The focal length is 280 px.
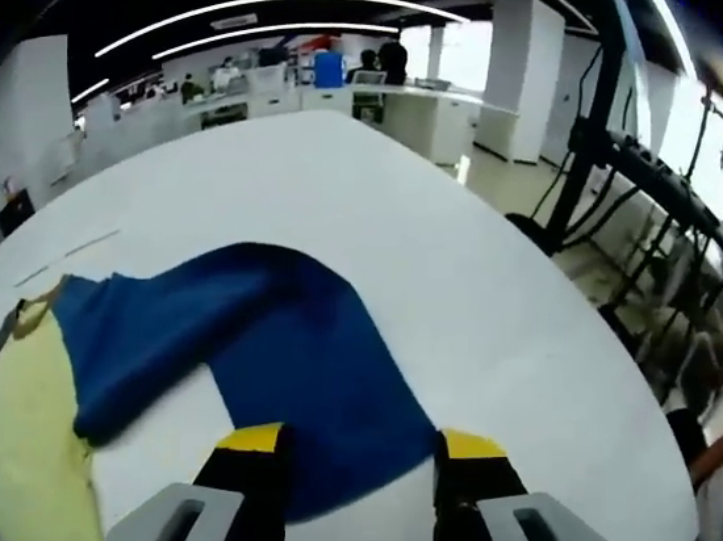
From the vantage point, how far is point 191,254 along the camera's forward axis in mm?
220

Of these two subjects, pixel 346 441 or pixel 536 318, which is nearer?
pixel 346 441

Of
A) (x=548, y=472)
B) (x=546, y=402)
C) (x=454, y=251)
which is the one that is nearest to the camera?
(x=548, y=472)

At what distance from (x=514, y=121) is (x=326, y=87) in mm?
2415

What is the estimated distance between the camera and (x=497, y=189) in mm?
2348

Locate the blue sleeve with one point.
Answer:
(301, 370)

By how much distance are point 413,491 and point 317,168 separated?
14.67 inches

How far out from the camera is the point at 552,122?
3.139 metres

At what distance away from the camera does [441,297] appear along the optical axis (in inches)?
7.38

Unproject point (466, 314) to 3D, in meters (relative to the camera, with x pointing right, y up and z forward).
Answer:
(0.070, -0.028, 0.176)

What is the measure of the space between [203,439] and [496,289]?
8.53 inches

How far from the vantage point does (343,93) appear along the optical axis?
1.880 m

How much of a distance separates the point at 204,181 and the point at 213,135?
0.404m

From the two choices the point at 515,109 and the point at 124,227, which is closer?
the point at 124,227

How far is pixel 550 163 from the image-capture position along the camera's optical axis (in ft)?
11.463

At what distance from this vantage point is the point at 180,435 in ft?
0.343

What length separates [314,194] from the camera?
301 mm

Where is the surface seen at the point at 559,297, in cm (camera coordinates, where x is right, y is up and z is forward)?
(16.7, -1.8, 19.2)
